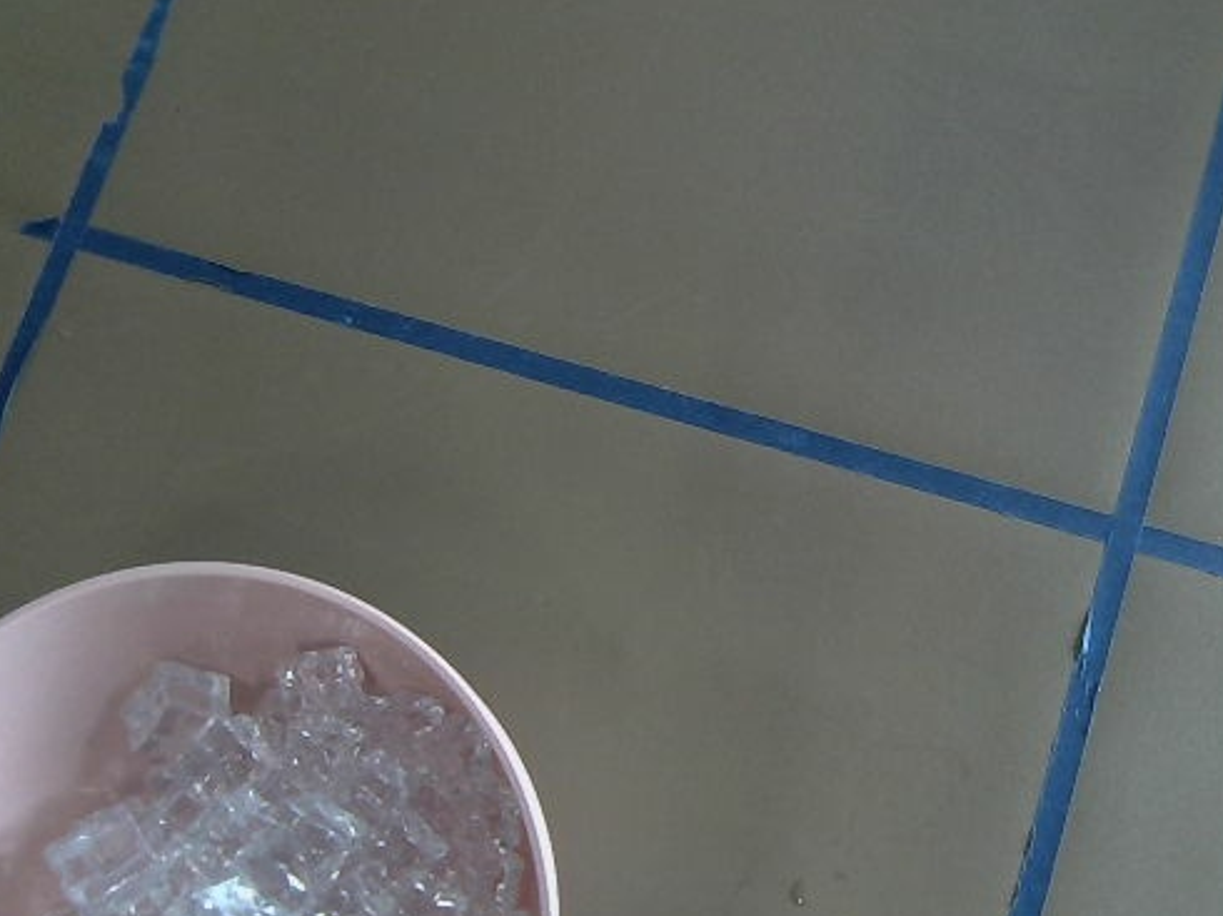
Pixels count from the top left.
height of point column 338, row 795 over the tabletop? 40 mm
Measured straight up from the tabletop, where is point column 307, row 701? 38 mm
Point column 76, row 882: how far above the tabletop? 49 mm
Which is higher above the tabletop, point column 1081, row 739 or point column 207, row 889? point column 207, row 889
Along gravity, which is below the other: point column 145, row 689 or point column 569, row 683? point column 569, row 683
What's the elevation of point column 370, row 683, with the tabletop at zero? 33 mm
